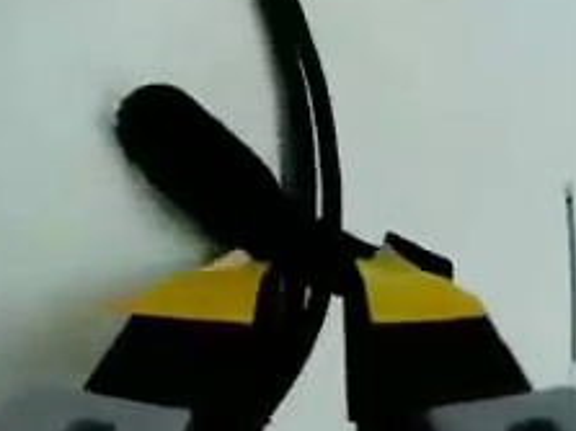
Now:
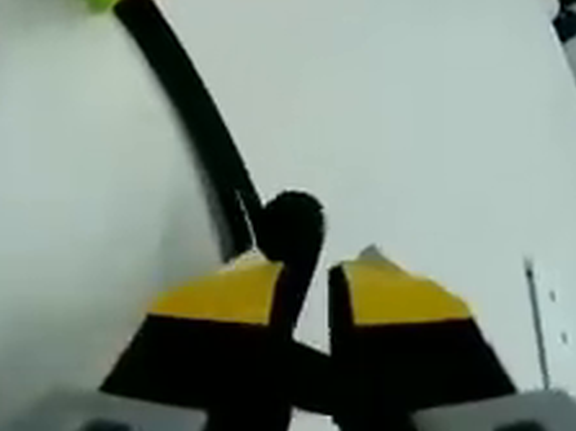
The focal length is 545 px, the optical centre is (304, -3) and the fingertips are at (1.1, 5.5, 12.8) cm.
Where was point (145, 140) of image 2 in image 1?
out of view
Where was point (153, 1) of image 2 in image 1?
out of view
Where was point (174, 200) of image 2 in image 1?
[235, 59]
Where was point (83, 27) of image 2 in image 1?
out of view
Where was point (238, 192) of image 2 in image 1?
[302, 60]
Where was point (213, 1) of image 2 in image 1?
out of view
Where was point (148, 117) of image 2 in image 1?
out of view
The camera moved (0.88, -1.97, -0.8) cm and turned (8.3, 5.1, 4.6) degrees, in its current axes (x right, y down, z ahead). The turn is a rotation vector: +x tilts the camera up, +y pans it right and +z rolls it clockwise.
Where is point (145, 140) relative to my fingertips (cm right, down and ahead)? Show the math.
Same point in image 1: out of view, so can't triangulate
Estimated depth ≈ 14.9 cm
Right of the camera ≈ -4.6 cm
Down from the camera ≈ 4.1 cm
From the fingertips = (right, down, depth) − fingertips = (-4.6, 4.1, 14.9) − (1.1, 5.5, 12.8) = (-5.7, -1.4, 2.1) cm
Between the fingers? no
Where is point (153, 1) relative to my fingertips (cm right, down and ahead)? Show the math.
Same point in image 1: out of view, so can't triangulate
Estimated depth ≈ 18.2 cm
Right of the camera ≈ -5.2 cm
Down from the camera ≈ 0.1 cm
From the fingertips = (right, down, depth) − fingertips = (-5.2, 0.1, 18.2) − (1.1, 5.5, 12.8) = (-6.3, -5.4, 5.4) cm
Between the fingers? no
